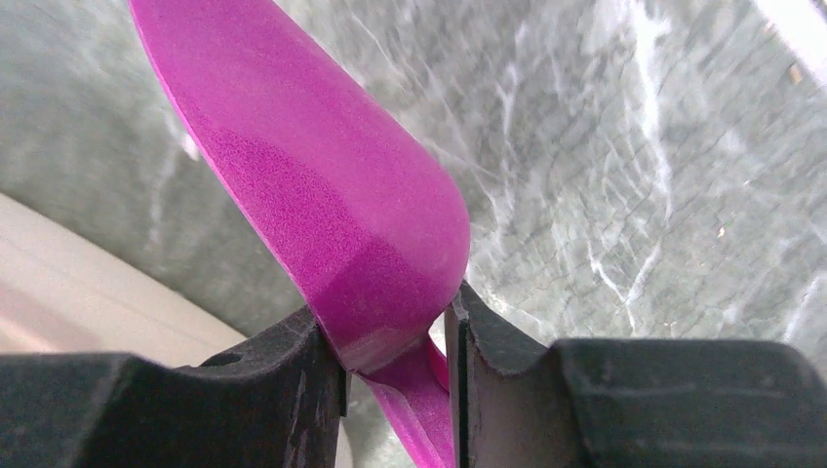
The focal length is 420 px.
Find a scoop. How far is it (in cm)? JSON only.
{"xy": [345, 195], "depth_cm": 9.6}
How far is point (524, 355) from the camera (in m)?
0.077
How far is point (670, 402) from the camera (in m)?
0.032
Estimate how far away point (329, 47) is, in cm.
17.0
